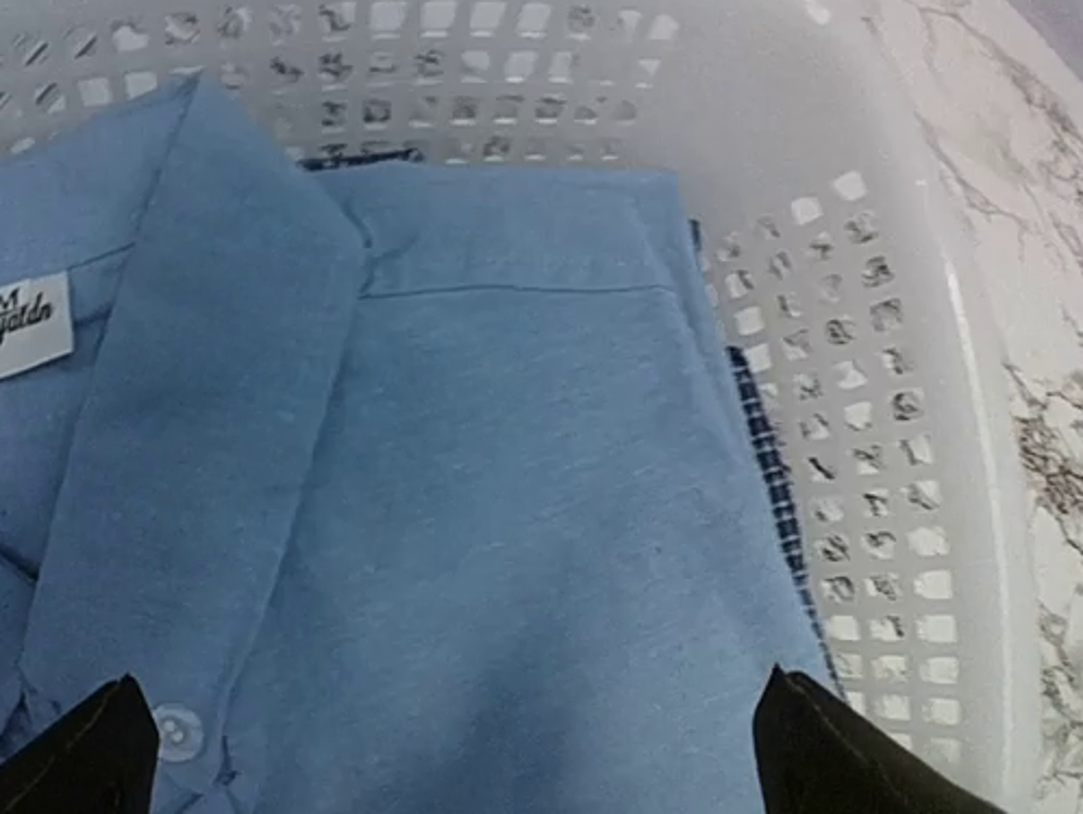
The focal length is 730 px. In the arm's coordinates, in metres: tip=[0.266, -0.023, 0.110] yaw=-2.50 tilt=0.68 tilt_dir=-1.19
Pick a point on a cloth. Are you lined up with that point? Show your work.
Cloth: pixel (379, 471)
Where the gripper would land if lowered straight down: (411, 671)
Error right in the picture ≈ -0.006 m
Error up in the picture ≈ 0.039 m
Picture right, in the arm's axes = (cos(yaw), sin(yaw)) = (cos(-2.50), sin(-2.50)) = (-0.801, -0.598)
Picture up, in the arm's axes = (-sin(yaw), cos(yaw)) = (0.598, -0.801)
Move = error right * picture right + error up * picture up = -0.006 * (-0.801, -0.598) + 0.039 * (0.598, -0.801) = (0.028, -0.028) m
Target = tip + move = (0.266, -0.023) + (0.028, -0.028) = (0.294, -0.051) m
Length of the move = sqrt(0.028^2 + (-0.028)^2) = 0.040 m
Lined up (within 0.02 m)? 0.040 >= 0.02, so no
